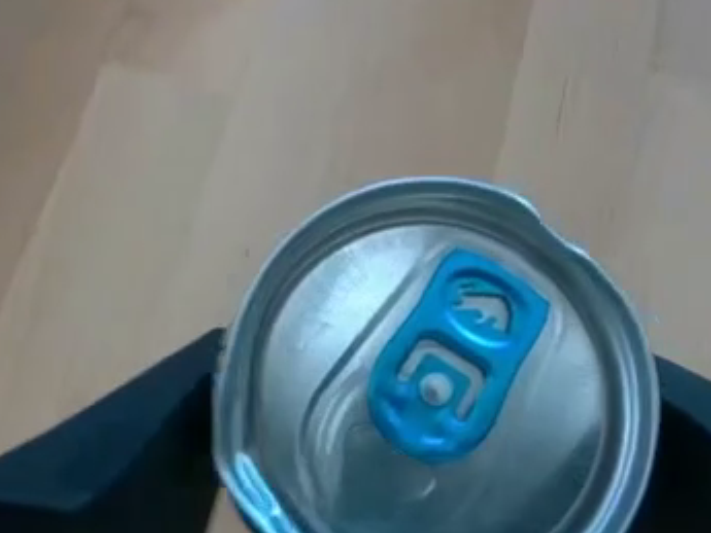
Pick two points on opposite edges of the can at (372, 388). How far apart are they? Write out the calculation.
Real span ≈ 5.3 cm
Endpoints: (217, 388), (656, 388)
Apparent span = 656 − 217 = 439 px
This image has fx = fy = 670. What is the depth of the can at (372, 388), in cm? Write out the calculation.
Depth = focal length × real span ÷ apparent span = 670 × 5.3 ÷ 439 = 8.1 cm
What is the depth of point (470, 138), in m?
0.233
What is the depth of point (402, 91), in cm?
23.6
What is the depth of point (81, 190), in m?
0.220
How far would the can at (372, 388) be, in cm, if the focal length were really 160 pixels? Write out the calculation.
Depth = focal length × real span ÷ apparent span = 160 × 5.3 ÷ 439 = 1.9 cm
